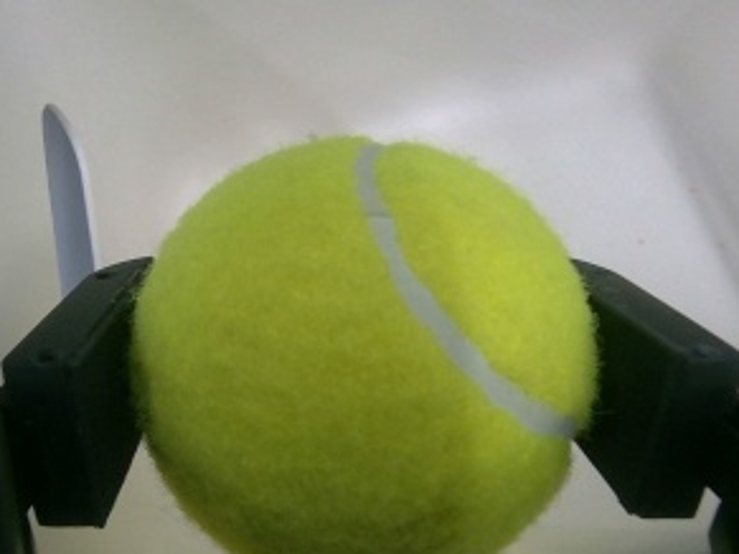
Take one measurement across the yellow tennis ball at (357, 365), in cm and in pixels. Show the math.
Physical size ≈ 6.7 cm
Opposite edges: (133, 365), (595, 365)
Apparent size = 595 − 133 = 462 px
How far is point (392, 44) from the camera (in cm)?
22.1
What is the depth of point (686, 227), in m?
0.23
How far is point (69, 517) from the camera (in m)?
0.08
